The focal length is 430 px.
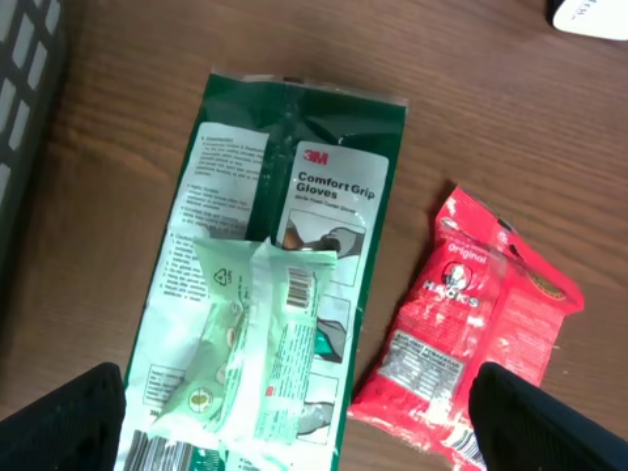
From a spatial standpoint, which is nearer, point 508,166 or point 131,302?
point 131,302

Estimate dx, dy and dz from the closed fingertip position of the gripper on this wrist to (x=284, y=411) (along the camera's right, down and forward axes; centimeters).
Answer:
(-1.1, 6.1, 13.3)

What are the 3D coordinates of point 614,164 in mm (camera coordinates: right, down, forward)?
(239, -57, 348)

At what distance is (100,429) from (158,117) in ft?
0.79

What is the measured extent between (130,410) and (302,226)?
0.484 ft

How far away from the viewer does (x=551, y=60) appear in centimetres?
35.6

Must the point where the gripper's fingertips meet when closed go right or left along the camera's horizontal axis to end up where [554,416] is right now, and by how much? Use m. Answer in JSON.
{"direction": "right", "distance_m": 0.045}

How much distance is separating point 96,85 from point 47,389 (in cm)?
19.8

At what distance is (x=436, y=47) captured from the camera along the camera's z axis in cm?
33.9

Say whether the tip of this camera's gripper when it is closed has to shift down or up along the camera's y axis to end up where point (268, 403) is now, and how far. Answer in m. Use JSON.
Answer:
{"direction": "down", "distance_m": 0.055}

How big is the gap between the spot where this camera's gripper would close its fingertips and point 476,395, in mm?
42

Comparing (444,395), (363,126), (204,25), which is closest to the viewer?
(444,395)

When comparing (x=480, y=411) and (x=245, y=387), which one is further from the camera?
(x=245, y=387)

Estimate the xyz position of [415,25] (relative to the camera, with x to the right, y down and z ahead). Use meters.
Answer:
(0.080, -0.166, 0.339)

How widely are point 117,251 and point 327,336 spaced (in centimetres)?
14.3

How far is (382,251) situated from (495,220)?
0.08m

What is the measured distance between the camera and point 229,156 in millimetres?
274

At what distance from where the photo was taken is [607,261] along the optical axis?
1.082ft

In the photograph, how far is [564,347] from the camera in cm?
31.0

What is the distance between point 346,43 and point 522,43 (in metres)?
0.15

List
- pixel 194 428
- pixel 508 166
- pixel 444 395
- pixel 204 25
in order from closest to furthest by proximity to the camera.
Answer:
pixel 194 428 → pixel 444 395 → pixel 204 25 → pixel 508 166

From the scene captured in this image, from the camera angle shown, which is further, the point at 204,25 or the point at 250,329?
the point at 204,25

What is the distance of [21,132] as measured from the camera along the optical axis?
0.771 feet

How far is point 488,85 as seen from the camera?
340mm

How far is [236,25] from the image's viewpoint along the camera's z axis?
311 mm

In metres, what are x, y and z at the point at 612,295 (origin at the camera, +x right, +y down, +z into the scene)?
(0.223, 0.044, 0.325)

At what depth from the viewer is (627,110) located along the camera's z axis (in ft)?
1.18
